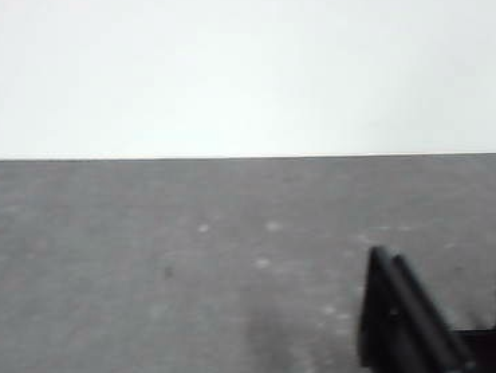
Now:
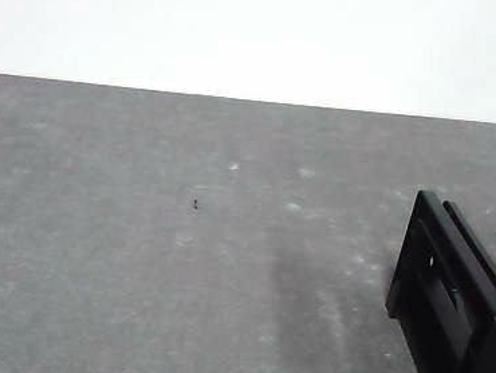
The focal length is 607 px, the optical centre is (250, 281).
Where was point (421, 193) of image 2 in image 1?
[374, 250]
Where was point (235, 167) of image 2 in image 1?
[204, 228]
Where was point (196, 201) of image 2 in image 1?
[168, 269]
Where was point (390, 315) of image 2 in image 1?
[362, 364]
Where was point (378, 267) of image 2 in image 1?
[348, 316]
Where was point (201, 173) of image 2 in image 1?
[172, 239]
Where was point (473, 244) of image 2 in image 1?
[424, 297]
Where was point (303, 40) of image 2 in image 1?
[259, 98]
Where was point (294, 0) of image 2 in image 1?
[245, 62]
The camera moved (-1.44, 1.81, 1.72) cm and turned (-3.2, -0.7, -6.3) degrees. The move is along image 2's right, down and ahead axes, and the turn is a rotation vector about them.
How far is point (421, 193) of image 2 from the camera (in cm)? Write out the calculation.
In image 1: (374, 250)
Lens distortion: small
Corrected for the turn = (374, 250) rotated by (3.2, 0.7, 6.3) degrees = (387, 230)
Shift in y = 230 - 193 = 37 px
Pixels from centre = 230 - 281 = -51 px
Depth = (focal length * move down - pixels from centre * move ahead) / shift = (607 * 1.81 - (-51) * 1.72) / 37 = (1098.67 - (-87.72)) / 37 = 1186.39 / 37 = 32.1 cm
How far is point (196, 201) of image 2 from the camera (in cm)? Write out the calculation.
In image 1: (168, 269)
Lens distortion: small
Corrected for the turn = (168, 269) rotated by (3.2, 0.7, 6.3) degrees = (179, 227)
Shift in y = 227 - 201 = 26 px
Pixels from centre = 227 - 281 = -54 px
Depth = (focal length * move down - pixels from centre * move ahead) / shift = (607 * 1.81 - (-54) * 1.72) / 26 = (1098.67 - (-92.88)) / 26 = 1191.55 / 26 = 45.8 cm
